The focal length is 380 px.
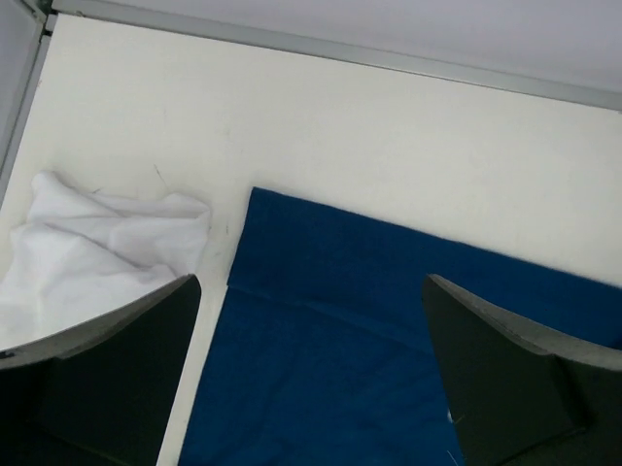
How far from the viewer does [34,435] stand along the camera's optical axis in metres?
0.07

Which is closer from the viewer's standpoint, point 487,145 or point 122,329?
point 122,329

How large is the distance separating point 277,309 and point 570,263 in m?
0.33

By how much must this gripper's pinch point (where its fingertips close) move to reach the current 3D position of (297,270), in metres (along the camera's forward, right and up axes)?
(0.266, 0.000, -0.012)

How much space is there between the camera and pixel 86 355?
0.08 meters

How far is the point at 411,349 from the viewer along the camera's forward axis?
15.78 inches

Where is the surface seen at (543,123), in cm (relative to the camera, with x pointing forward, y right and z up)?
(42.3, 28.4, 13.9)

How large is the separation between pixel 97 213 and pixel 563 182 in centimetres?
52.5

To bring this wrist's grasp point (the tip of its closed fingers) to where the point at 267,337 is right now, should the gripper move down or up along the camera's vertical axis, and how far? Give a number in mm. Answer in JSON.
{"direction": "down", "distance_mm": 84}

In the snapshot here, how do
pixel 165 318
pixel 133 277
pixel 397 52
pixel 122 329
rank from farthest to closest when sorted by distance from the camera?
pixel 397 52 > pixel 133 277 > pixel 165 318 > pixel 122 329

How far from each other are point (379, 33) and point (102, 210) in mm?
369

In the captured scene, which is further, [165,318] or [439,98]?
[439,98]

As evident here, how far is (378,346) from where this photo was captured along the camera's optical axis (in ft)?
1.32

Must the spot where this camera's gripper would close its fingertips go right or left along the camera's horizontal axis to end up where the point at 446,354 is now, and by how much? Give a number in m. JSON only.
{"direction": "right", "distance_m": 0.050}

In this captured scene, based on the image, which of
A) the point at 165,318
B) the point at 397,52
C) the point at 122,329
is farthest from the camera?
the point at 397,52

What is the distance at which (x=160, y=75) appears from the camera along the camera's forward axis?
452 mm

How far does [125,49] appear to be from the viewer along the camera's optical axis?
45.8 cm

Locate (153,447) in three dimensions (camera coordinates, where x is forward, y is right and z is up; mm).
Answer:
(110, -42, -59)

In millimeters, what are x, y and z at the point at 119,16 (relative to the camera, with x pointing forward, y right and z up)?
(464, -220, 282)

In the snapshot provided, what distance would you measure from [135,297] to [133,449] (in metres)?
0.31

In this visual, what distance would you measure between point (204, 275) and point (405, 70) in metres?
0.33

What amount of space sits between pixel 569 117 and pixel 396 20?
0.23 m

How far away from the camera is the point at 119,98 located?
45.0cm

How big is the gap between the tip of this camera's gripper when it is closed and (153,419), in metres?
0.07

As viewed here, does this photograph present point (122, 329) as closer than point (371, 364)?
Yes

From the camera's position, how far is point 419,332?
40.1 cm

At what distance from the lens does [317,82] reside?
1.448 feet
